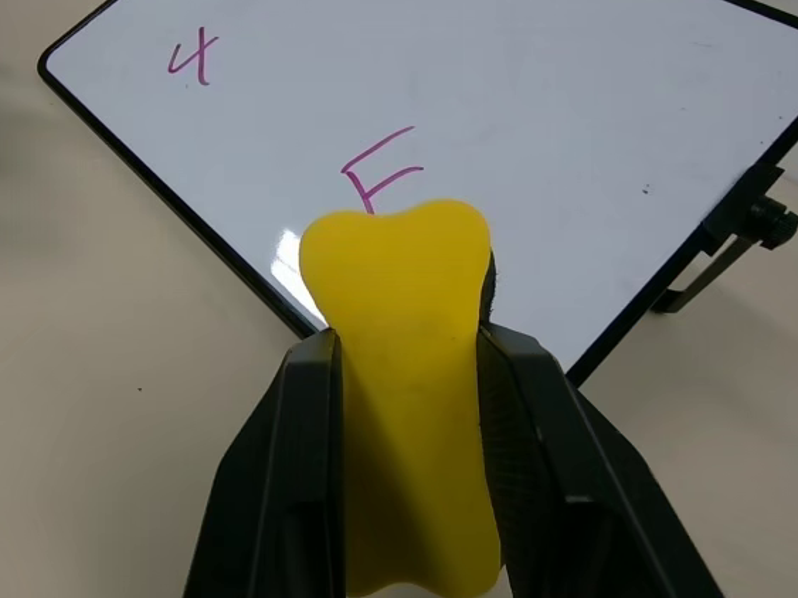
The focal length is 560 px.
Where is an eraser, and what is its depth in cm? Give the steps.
Pixel: (401, 384)
Endpoints: (390, 216), (433, 592)
Span in the image = sqrt((433 - 390)^2 + (592 - 216)^2) = 378 px
Physical span: about 6.4 cm
Distance from the camera = focal length * physical span / span in the image = 560 * 6.4 / 378 = 9.5 cm
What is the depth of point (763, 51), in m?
0.198
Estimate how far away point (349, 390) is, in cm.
9.4
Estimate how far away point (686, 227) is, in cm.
17.7
